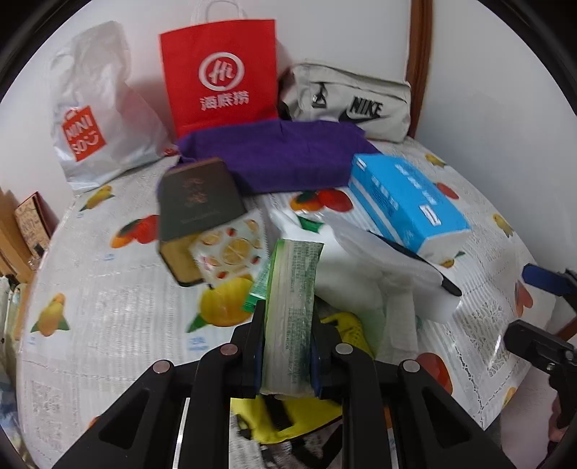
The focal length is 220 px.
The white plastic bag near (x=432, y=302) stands 3.1 inches high.
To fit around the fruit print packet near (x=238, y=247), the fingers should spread 2.5 inches.
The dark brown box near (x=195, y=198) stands 2.5 inches high.
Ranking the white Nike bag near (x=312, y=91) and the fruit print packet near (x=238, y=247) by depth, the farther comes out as the white Nike bag.
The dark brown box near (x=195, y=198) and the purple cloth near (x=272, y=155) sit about 8.4 inches from each other.
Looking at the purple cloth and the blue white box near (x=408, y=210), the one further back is the purple cloth.
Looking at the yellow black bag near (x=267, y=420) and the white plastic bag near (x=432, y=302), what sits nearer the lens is the yellow black bag.
